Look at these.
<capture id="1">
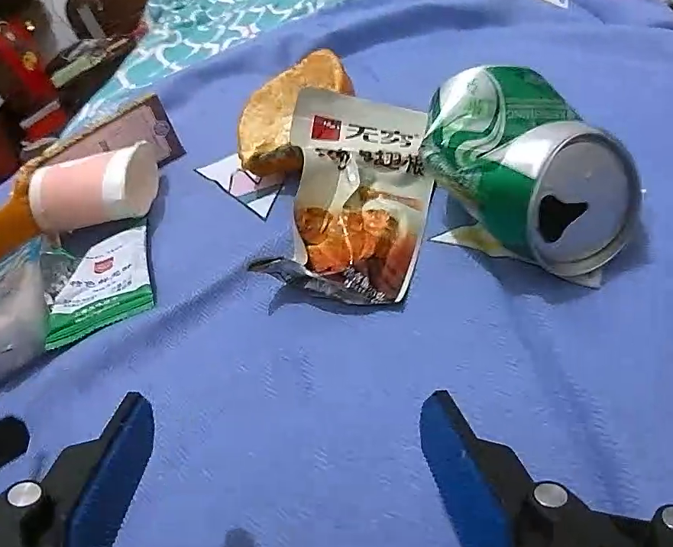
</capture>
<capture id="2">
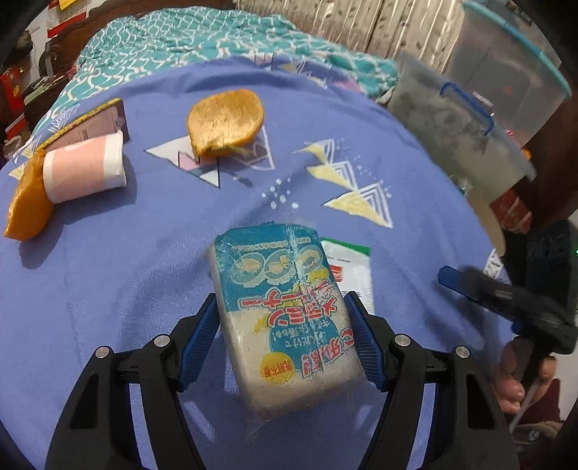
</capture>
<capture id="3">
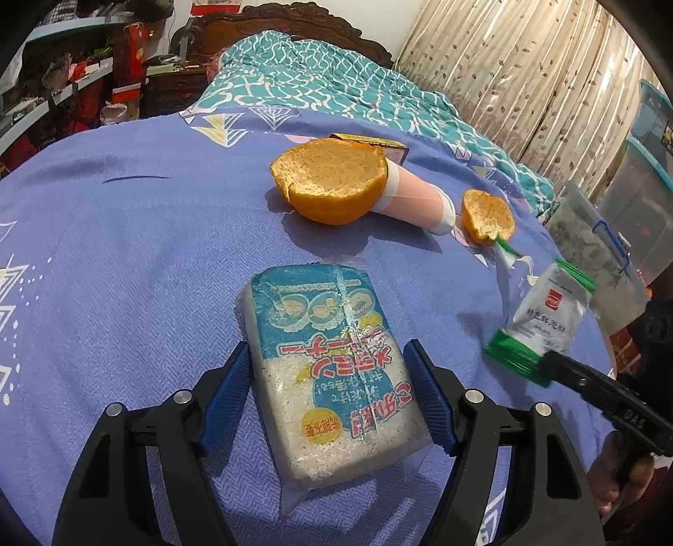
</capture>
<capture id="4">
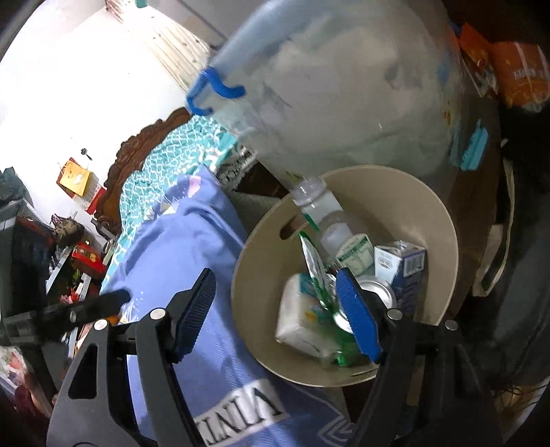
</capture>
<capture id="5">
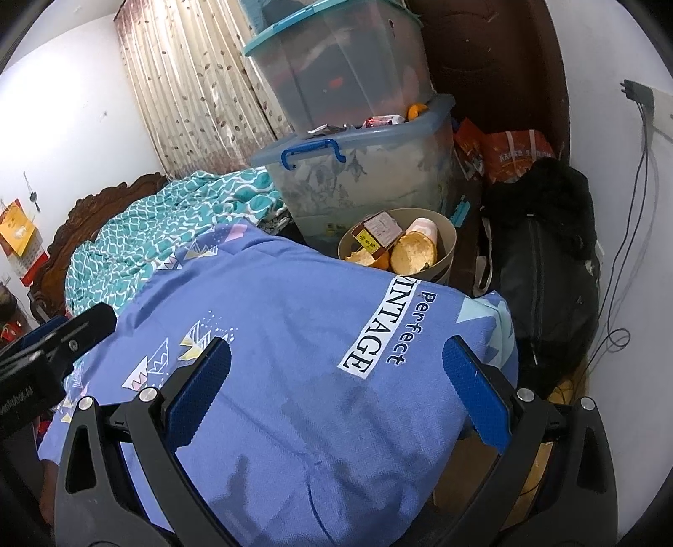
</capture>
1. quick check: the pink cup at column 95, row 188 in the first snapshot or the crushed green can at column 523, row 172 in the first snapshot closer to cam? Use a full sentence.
Of the pink cup at column 95, row 188 in the first snapshot and the crushed green can at column 523, row 172 in the first snapshot, nearest the camera position is the crushed green can.
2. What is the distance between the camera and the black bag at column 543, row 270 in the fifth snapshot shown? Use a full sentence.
The scene depth at the black bag at column 543, row 270 in the fifth snapshot shown is 0.508 m.
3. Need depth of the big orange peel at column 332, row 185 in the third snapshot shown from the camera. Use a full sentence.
By my estimate, the big orange peel at column 332, row 185 in the third snapshot shown is 0.173 m from the camera.
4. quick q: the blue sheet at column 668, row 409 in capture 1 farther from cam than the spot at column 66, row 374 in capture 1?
no
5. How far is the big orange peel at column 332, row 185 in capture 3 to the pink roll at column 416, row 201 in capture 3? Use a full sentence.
As the crow flies, the big orange peel at column 332, row 185 in capture 3 to the pink roll at column 416, row 201 in capture 3 is 0.081 m.
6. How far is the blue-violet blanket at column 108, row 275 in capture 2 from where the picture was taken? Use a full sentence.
From the lens, the blue-violet blanket at column 108, row 275 in capture 2 is about 0.125 m away.
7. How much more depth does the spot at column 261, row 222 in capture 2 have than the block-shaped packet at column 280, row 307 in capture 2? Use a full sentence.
The offset in depth of the spot at column 261, row 222 in capture 2 relative to the block-shaped packet at column 280, row 307 in capture 2 is 0.080 m.
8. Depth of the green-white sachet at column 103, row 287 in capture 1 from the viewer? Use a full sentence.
Relative to the camera, the green-white sachet at column 103, row 287 in capture 1 sits at a depth of 0.246 m.
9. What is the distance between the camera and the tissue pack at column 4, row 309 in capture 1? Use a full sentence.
The camera is separated from the tissue pack at column 4, row 309 in capture 1 by 0.209 m.
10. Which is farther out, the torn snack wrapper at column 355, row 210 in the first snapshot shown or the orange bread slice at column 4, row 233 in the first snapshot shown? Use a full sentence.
Comparing how far the torn snack wrapper at column 355, row 210 in the first snapshot shown and the orange bread slice at column 4, row 233 in the first snapshot shown are from the camera, the farther is the orange bread slice.
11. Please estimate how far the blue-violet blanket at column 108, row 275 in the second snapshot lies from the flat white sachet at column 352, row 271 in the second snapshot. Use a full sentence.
The vector from the blue-violet blanket at column 108, row 275 in the second snapshot to the flat white sachet at column 352, row 271 in the second snapshot has a length of 0.190 m.
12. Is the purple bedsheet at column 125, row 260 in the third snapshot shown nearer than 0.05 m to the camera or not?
no
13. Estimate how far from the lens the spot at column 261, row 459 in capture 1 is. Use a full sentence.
The estimated depth of the spot at column 261, row 459 in capture 1 from the camera is 0.154 m.
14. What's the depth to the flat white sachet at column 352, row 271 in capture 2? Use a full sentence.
The flat white sachet at column 352, row 271 in capture 2 sits 0.173 m from the camera.
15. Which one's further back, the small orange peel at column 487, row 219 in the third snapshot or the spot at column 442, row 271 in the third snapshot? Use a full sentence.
Of the small orange peel at column 487, row 219 in the third snapshot and the spot at column 442, row 271 in the third snapshot, the one farther from the camera is the small orange peel at column 487, row 219 in the third snapshot.
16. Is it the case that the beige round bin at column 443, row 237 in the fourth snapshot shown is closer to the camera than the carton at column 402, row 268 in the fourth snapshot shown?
yes
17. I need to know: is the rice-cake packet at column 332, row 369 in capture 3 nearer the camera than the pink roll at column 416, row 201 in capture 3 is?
yes
